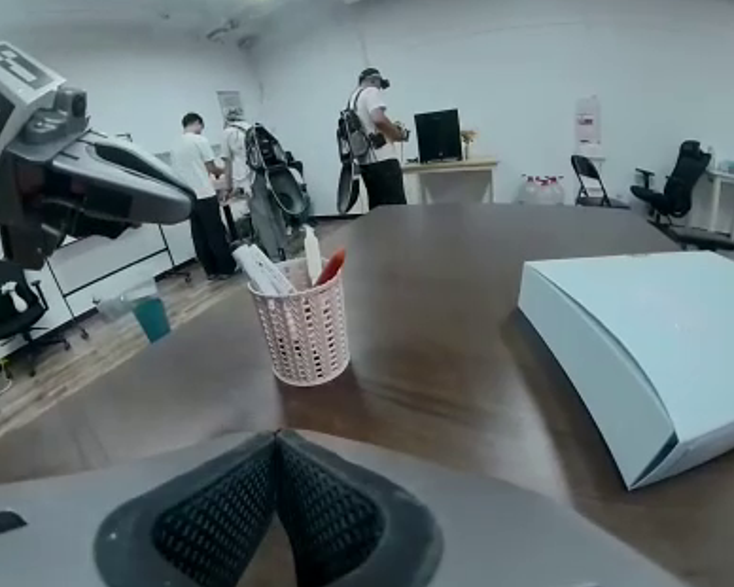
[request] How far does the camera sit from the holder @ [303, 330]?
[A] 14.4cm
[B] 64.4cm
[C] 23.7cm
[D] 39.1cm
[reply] C
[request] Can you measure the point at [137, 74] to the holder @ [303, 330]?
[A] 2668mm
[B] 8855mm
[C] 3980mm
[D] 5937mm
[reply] C
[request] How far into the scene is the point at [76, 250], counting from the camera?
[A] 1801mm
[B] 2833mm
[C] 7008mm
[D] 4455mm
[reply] A
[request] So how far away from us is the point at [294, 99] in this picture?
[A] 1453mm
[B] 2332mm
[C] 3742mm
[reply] C
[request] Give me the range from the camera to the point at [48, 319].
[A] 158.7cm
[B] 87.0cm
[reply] A
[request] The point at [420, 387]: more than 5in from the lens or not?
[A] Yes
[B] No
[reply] A
